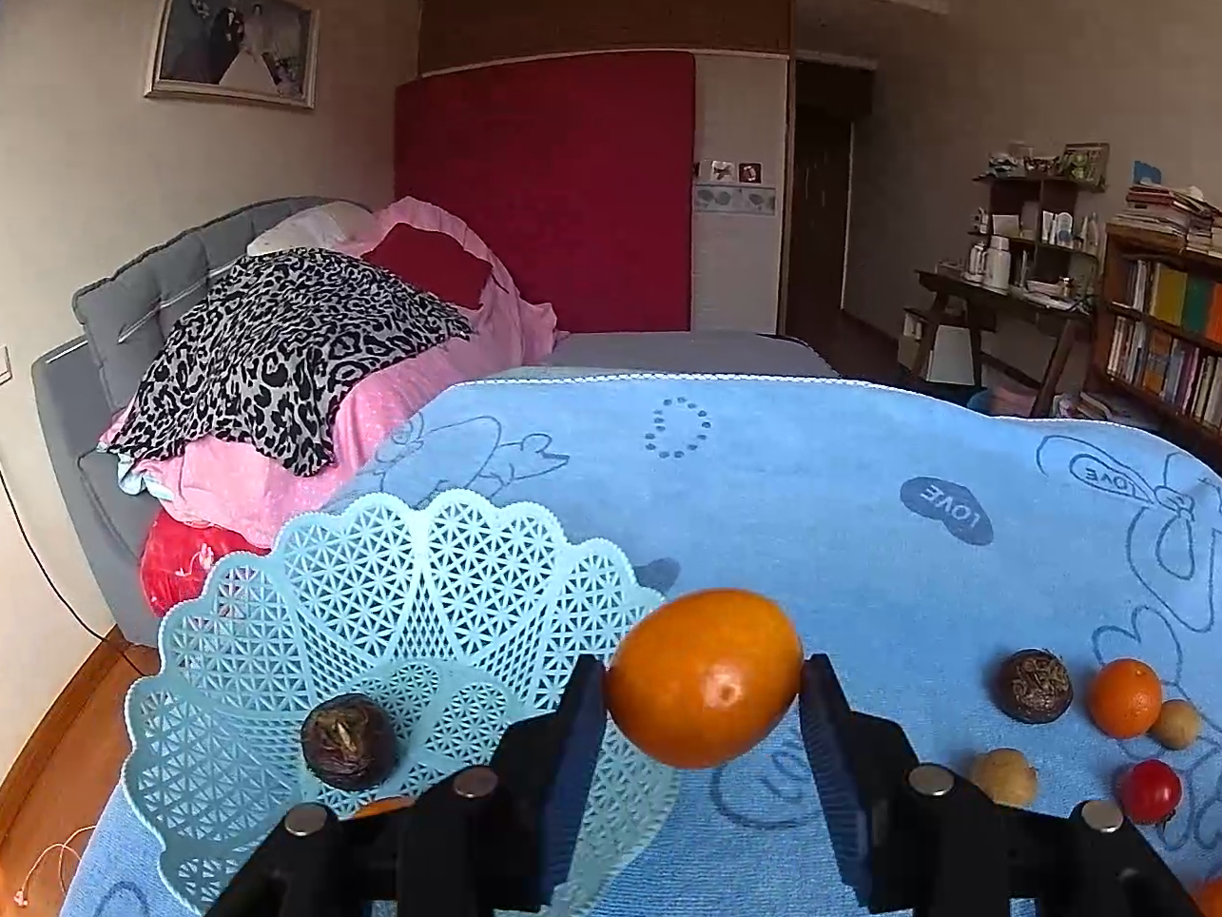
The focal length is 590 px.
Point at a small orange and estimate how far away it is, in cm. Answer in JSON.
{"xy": [702, 676], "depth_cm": 11.2}
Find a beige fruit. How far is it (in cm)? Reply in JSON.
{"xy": [1002, 771], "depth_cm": 18.6}
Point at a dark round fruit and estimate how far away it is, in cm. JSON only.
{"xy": [348, 741], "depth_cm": 17.3}
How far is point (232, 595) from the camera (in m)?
0.19
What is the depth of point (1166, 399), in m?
1.45
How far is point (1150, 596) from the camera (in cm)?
29.4
